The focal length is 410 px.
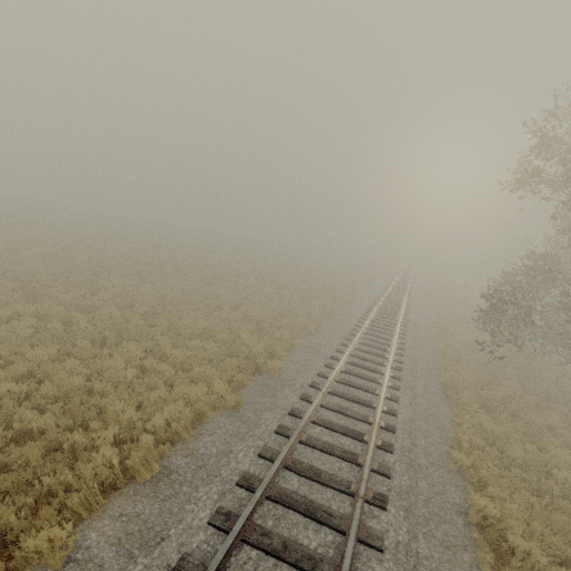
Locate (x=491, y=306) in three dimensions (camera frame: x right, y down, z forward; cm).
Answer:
(864, 98, 1873)

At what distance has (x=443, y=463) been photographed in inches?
391

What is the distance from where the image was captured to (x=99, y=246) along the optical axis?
3014 cm

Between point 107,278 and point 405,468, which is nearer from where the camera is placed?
point 405,468

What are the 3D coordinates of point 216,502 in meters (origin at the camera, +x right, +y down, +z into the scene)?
(-1.13, 3.53, 6.44)

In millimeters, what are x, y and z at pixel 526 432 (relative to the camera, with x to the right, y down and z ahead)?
(7427, 4657, 13685)

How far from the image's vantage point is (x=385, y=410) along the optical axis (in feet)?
38.0

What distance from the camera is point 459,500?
342 inches

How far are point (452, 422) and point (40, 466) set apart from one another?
11123 millimetres

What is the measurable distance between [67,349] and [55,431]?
15.7ft

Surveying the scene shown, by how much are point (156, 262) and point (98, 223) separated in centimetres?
2036

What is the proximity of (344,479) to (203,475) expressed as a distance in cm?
269

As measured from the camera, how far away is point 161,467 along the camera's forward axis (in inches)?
283

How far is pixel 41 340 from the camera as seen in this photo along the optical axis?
11.4 m

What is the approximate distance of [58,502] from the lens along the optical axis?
6.17 metres

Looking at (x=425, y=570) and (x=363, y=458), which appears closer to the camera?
(x=425, y=570)

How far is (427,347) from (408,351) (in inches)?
105

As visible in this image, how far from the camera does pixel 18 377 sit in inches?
362

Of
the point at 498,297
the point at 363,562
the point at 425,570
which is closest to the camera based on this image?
the point at 363,562

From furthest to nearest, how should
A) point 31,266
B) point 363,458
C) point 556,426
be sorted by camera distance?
1. point 31,266
2. point 556,426
3. point 363,458

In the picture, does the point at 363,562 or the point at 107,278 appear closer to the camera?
the point at 363,562

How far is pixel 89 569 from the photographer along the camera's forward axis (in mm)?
4835
